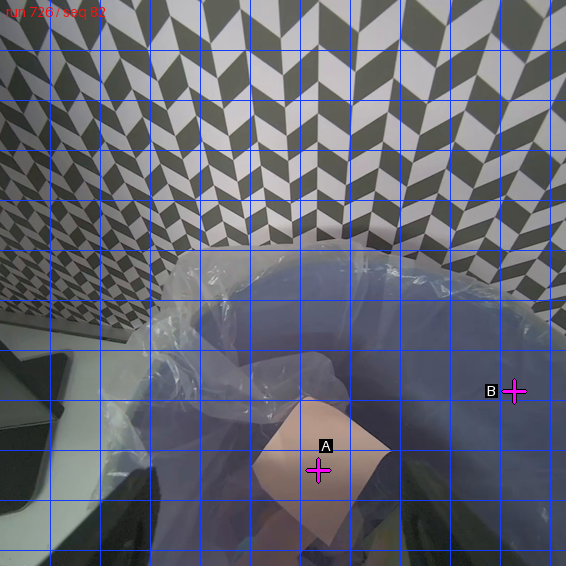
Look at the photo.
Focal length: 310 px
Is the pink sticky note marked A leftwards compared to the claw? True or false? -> false
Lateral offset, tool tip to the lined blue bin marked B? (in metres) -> 0.154 metres to the right
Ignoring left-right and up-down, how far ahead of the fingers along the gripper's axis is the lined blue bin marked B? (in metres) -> approximately 0.084 metres
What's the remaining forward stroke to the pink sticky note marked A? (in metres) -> approximately 0.082 metres
